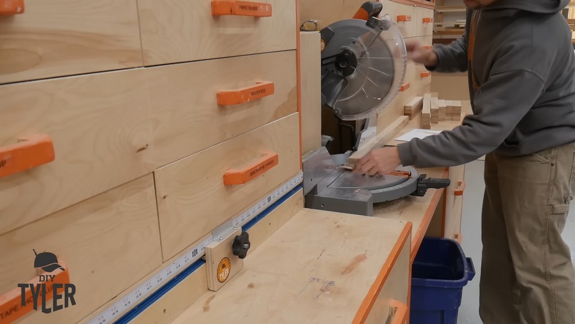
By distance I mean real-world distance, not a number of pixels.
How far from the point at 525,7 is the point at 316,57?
54 cm

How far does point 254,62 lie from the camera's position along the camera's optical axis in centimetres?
92

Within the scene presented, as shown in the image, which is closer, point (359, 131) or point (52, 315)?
point (52, 315)

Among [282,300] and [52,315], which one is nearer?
[52,315]

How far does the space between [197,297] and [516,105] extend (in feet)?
2.93

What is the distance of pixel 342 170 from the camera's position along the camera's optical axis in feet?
4.87

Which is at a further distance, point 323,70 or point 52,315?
point 323,70

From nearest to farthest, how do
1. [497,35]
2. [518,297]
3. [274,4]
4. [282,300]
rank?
[282,300] < [274,4] < [497,35] < [518,297]

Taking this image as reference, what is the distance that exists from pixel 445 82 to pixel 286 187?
3.95 metres

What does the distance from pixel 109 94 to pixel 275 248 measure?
0.54 m

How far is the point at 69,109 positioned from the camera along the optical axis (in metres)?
0.54

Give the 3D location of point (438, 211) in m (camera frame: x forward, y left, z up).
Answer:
(1.97, -0.65, -0.21)

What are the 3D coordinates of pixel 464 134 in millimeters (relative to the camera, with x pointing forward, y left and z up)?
(1220, -469, 72)

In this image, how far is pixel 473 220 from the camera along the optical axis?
311 cm

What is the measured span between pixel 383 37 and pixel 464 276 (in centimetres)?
93

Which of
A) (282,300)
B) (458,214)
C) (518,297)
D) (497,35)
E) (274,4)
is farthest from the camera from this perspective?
(458,214)

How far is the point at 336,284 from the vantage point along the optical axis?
86cm

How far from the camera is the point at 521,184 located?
1.33m

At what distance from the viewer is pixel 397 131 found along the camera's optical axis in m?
2.21

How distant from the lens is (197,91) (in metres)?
0.76

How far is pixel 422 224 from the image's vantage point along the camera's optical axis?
1288 millimetres

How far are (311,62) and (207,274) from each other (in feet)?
2.26

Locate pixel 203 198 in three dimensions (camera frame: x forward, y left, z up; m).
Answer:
(0.81, 0.15, -0.06)
